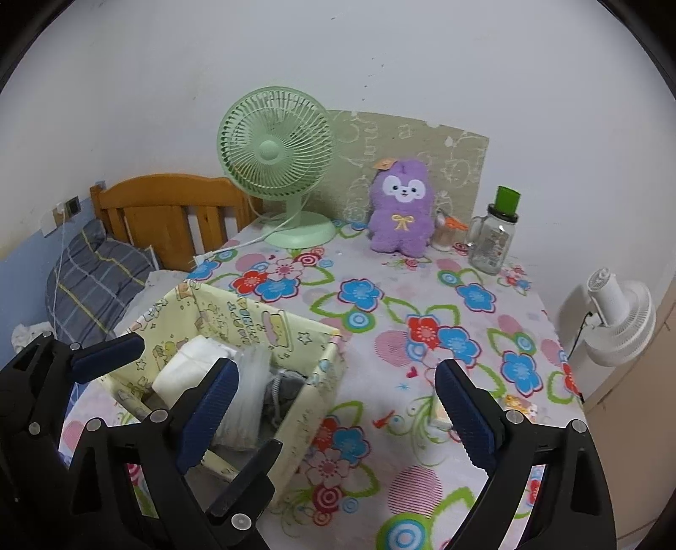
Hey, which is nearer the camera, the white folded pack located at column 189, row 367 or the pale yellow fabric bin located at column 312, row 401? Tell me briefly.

Should be the pale yellow fabric bin.

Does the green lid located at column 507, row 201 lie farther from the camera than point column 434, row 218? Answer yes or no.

no

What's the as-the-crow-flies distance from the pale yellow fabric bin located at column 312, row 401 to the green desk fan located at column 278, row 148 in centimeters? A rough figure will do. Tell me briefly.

Approximately 38 cm.

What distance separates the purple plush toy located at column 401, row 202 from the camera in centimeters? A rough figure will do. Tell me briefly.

That's 50 cm.

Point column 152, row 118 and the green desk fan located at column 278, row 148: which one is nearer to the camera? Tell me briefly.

The green desk fan located at column 278, row 148 is closer to the camera.

